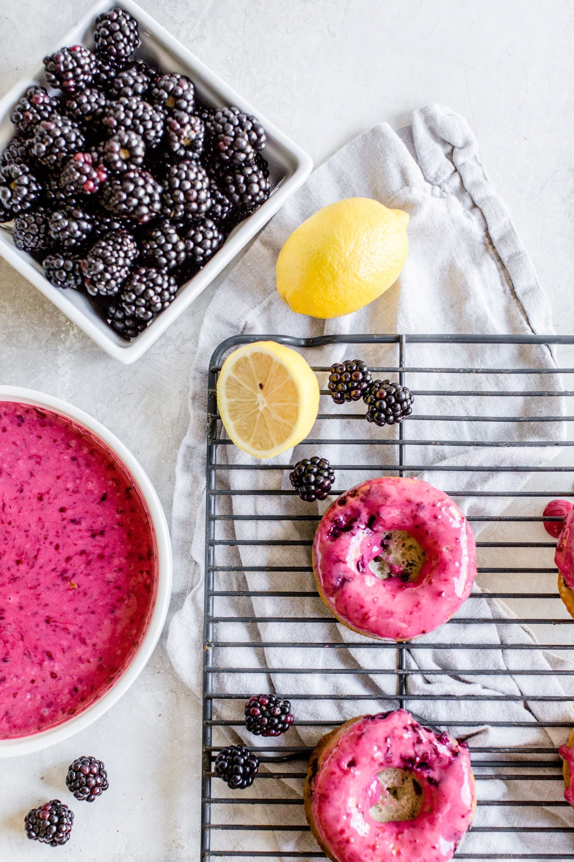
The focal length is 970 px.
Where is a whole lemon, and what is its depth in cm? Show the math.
Position in the image: (343, 258)
Opposite edges: (282, 298), (406, 213)
Size in the image = sqrt((406 - 282)^2 + (298 - 213)^2) = 150 px
Real size ≈ 7.4 cm
Depth = focal length * real size / size in the image = 970 * 7.4 / 150 = 47.9 cm
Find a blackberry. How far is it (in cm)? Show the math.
Position in the image: (145, 294)
Opposite edges: (110, 315), (173, 278)
Size in the image = sqrt((173 - 110)^2 + (315 - 278)^2) = 73 px
Real size ≈ 3.5 cm
Depth = focal length * real size / size in the image = 970 * 3.5 / 73 = 46.5 cm
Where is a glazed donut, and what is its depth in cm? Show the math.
Position in the image: (393, 558)
Opposite edges: (317, 582), (472, 534)
Size in the image = sqrt((472 - 317)^2 + (582 - 534)^2) = 162 px
Real size ≈ 7.9 cm
Depth = focal length * real size / size in the image = 970 * 7.9 / 162 = 47.3 cm
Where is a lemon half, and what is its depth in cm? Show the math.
Position in the image: (267, 398)
Opposite edges: (261, 341), (272, 456)
Size in the image = sqrt((272 - 261)^2 + (456 - 341)^2) = 116 px
Real size ≈ 5.7 cm
Depth = focal length * real size / size in the image = 970 * 5.7 / 116 = 47.7 cm
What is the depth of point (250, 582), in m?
0.514
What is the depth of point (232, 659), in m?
0.511
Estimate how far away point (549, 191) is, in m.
0.539
